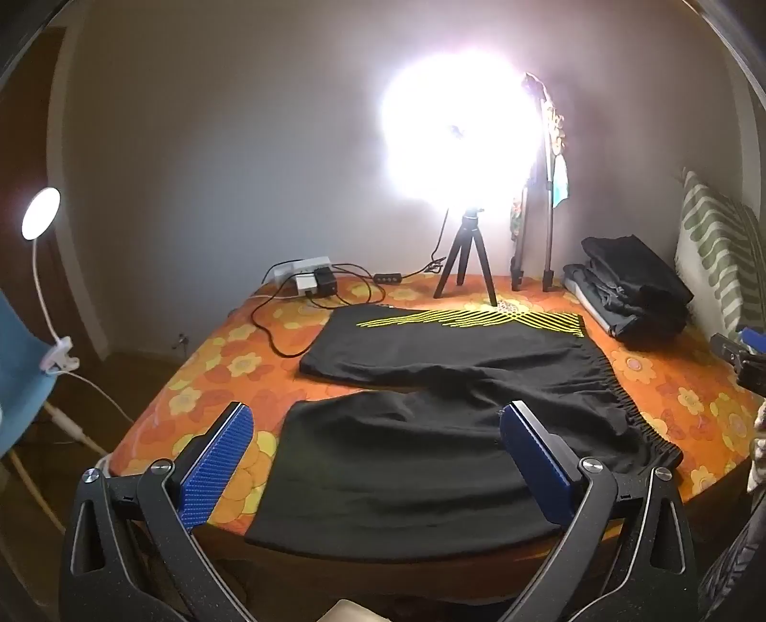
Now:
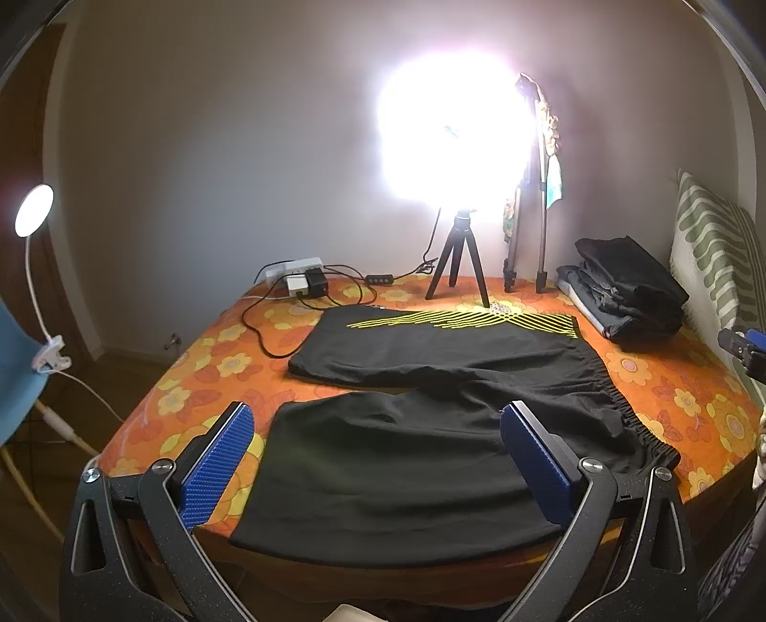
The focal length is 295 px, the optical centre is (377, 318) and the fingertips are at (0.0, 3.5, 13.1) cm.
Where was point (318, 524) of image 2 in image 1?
[332, 521]
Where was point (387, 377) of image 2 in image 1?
[397, 376]
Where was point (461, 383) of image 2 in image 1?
[470, 382]
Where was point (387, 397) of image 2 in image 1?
[398, 396]
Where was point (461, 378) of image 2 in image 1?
[470, 377]
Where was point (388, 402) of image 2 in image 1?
[399, 401]
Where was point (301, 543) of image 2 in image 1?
[316, 540]
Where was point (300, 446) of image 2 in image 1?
[313, 444]
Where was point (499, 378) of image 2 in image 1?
[507, 377]
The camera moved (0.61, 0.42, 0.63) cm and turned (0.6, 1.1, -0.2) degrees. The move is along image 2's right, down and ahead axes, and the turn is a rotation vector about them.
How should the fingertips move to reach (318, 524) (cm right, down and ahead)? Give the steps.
Same point in image 1: (332, 521)
Lens distortion: too large to triangulate
Depth by eye ≈ 21.1 cm
Right of the camera ≈ -5.3 cm
Down from the camera ≈ 18.2 cm
Offset = (right, down, depth) - fingertips = (-5.3, 18.2, 21.1) - (0.0, 3.5, 13.1) = (-5.3, 14.7, 8.0) cm
If I closed now, would that point be between the fingertips? no
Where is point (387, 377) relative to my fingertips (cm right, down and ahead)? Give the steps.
Same point in image 1: (397, 376)
Lens distortion: small
Without the rotation = (397, 376) rotated by (-0.6, -1.1, 0.2) degrees = (391, 379)
Disparity in x = 391 - 387 = 4 px, too small to triangulate
Depth by eye ≈ 36.9 cm
Right of the camera = (x - centre x) · depth / focal length = (387 - 377) · 36.9 / 295 = 1.3 cm
Down from the camera = (y - centre y) · depth / focal length = (377 - 318) · 36.9 / 295 = 7.4 cm
Offset = (right, down, depth) - fingertips = (1.3, 7.4, 36.9) - (0.0, 3.5, 13.1) = (1.3, 3.9, 23.8) cm
If I closed now, would that point be between the fingertips? no
